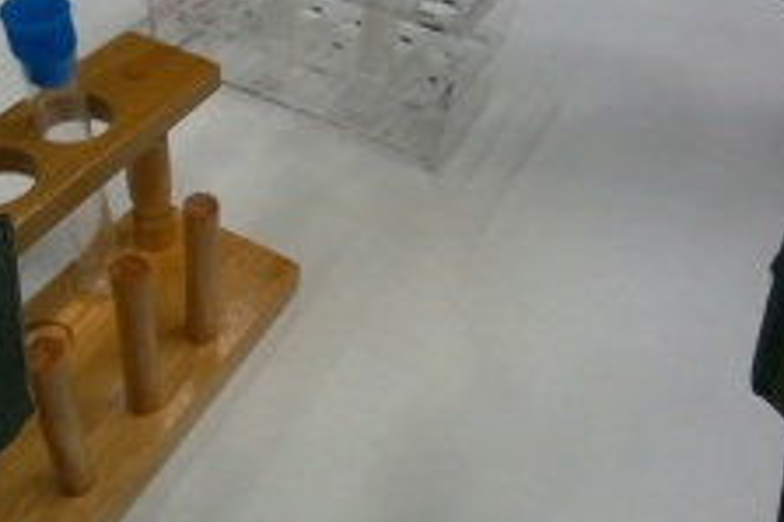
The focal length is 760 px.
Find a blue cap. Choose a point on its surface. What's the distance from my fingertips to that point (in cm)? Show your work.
Where the fingertips would meet: at (383, 268), depth: about 11.4 cm
Blue cap: at (33, 12), depth: about 17.6 cm
Ahead = object depth - fingertip depth = 17.6 - 11.4 = 6.2 cm
Right of the fingertips: about -7.6 cm
Down from the fingertips: about -5.5 cm
Distance = sqrt(ahead^2 + right^2 + down^2) = sqrt(6.2^2 + (-7.6)^2 + (-5.5)^2) = 11.2 cm
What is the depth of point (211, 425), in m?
0.238
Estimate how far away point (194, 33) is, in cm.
36.3
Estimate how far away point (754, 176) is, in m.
0.351
